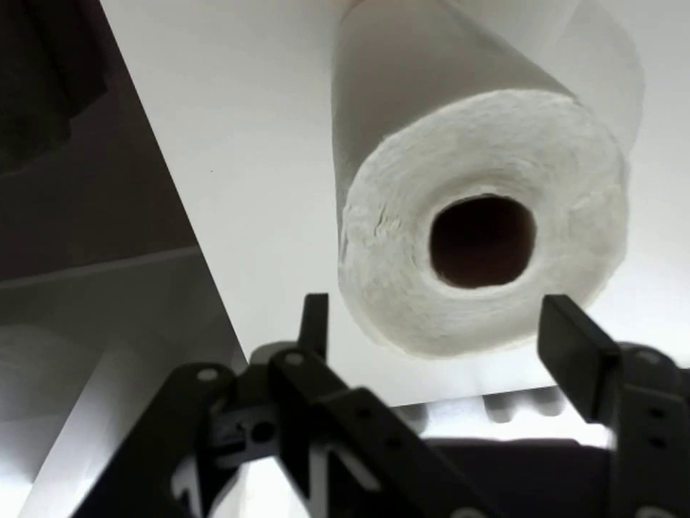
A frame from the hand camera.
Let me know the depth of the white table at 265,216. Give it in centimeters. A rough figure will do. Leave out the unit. 52
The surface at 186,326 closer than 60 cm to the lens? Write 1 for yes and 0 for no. 0
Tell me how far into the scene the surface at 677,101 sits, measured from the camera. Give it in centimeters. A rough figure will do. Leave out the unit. 46
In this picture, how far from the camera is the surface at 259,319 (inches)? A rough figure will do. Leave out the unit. 24
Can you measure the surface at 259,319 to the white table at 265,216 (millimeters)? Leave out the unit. 138
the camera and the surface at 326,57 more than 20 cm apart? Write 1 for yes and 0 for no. 1
